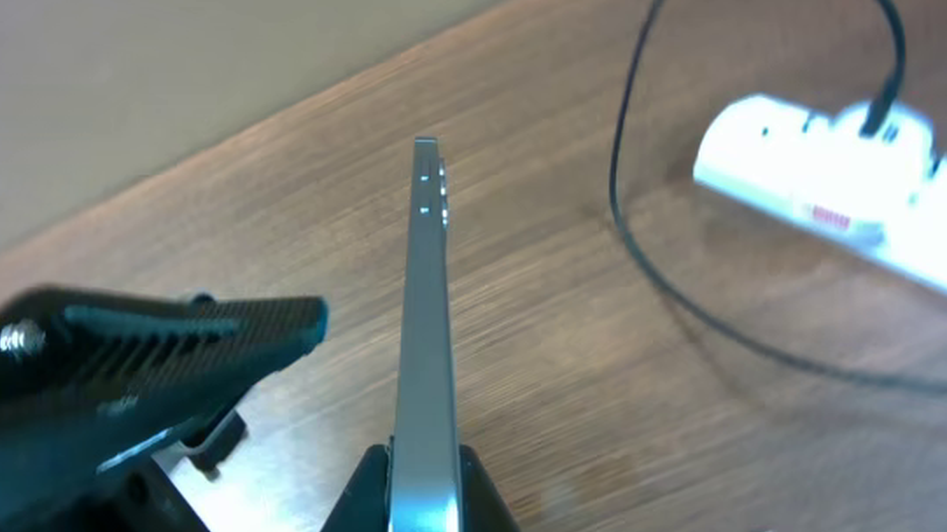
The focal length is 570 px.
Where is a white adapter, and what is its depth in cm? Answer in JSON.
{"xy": [874, 193], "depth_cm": 28.1}
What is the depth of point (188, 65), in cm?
46.3
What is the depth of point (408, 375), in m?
0.084
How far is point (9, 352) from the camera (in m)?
0.116
